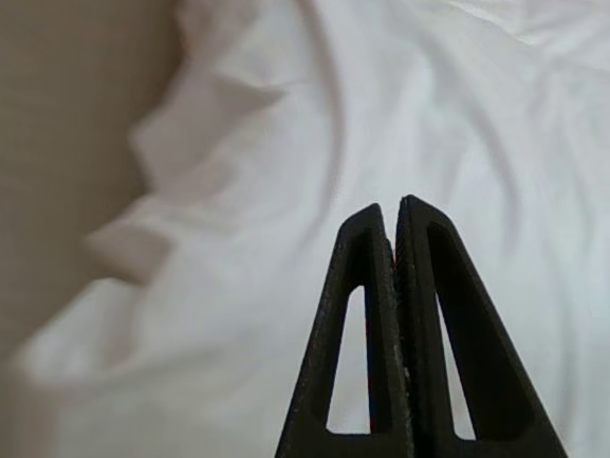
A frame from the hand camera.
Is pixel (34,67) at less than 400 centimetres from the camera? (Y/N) Y
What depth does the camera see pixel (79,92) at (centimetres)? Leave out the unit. 145.3
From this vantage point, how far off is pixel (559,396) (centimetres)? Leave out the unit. 57.9
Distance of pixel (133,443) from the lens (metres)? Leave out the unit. 0.502
